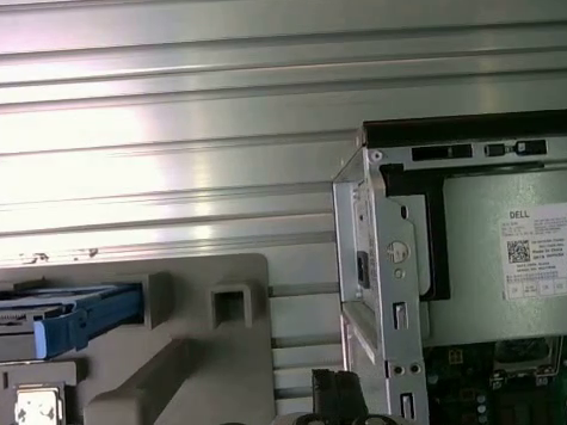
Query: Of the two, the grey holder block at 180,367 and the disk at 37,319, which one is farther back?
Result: the grey holder block
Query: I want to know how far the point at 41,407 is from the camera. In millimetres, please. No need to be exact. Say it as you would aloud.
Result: three hundred fifty millimetres
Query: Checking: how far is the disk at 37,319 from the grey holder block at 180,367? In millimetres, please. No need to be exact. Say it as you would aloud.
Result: one hundred forty millimetres
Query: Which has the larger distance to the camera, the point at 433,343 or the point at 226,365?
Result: the point at 226,365
